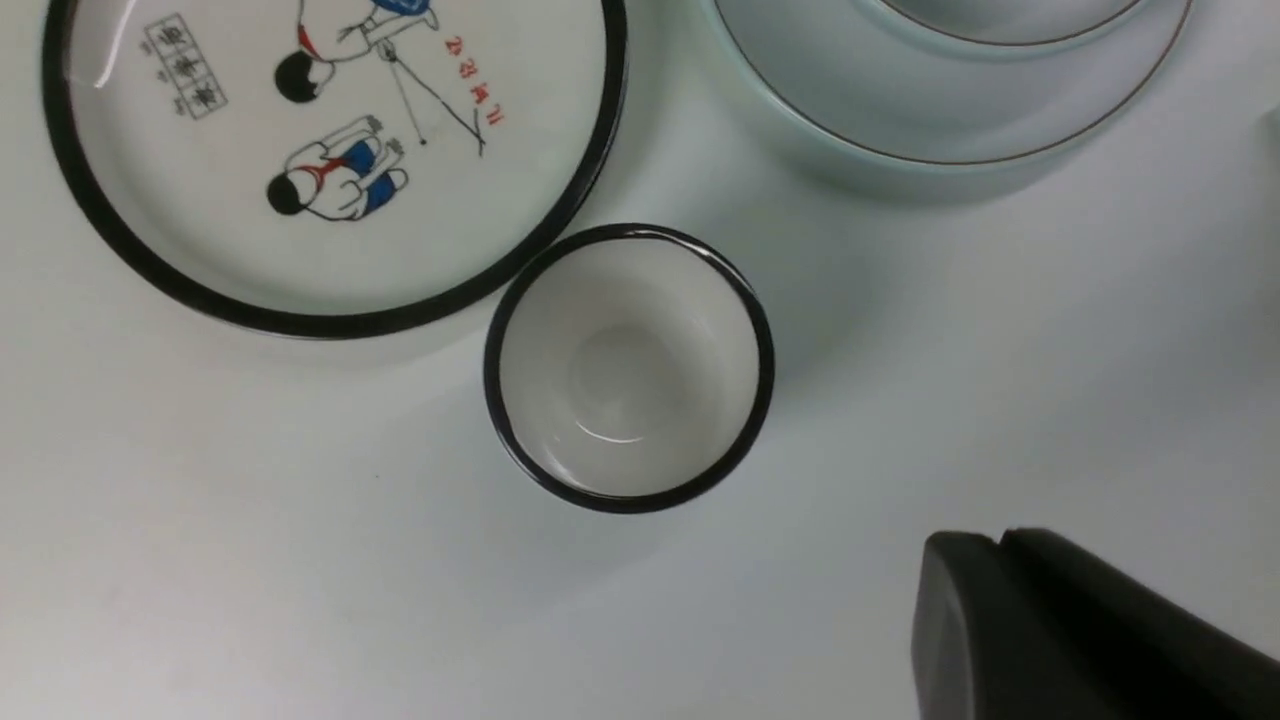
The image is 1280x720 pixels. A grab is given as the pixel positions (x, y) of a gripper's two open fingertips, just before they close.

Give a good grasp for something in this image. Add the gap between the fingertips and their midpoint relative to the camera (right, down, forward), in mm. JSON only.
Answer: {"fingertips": [[467, 373], [751, 473]], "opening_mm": 88, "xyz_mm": [-9, 15, 263]}

